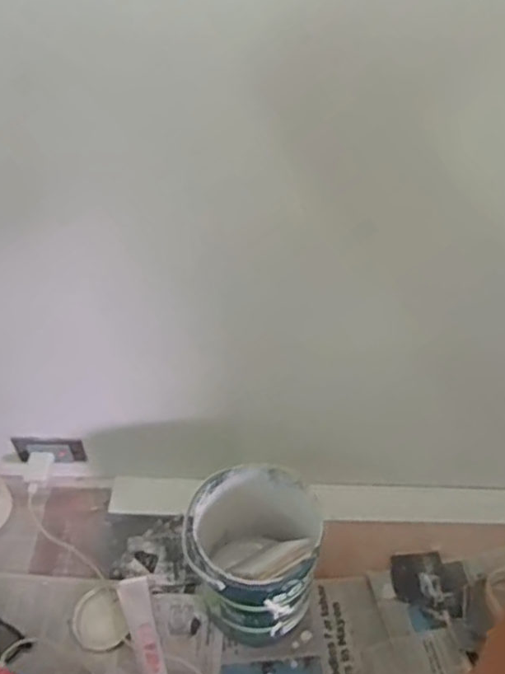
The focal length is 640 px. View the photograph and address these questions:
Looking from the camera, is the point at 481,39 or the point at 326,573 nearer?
the point at 481,39

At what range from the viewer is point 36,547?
1.045 m

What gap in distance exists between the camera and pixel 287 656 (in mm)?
947

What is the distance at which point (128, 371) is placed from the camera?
1.039 meters

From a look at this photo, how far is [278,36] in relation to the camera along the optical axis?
656mm

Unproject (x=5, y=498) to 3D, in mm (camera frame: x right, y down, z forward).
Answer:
(-414, 269, 1082)

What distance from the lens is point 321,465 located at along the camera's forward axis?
107.4cm

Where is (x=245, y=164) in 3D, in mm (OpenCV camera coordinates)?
(-9, -216, 786)

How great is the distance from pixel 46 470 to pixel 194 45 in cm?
71.6

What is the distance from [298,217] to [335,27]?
24.8 centimetres

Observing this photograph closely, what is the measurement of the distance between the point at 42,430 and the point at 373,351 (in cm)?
55.9

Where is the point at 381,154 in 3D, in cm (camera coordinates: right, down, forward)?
(15.5, -21.9, 75.4)

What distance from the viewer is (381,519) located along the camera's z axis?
42.41 inches

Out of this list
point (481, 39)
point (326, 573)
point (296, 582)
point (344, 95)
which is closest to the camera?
point (481, 39)

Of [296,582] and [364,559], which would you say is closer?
[296,582]

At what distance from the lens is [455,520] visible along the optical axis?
1.037 m

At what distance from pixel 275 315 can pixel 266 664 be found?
0.500 metres

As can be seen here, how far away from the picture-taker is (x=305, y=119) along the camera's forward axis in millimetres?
733

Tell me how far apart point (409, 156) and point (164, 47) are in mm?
308

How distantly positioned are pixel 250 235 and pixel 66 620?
25.15 inches

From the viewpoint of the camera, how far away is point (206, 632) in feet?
3.155

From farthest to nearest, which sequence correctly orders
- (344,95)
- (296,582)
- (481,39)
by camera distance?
(296,582) > (344,95) > (481,39)

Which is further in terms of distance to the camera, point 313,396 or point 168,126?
point 313,396
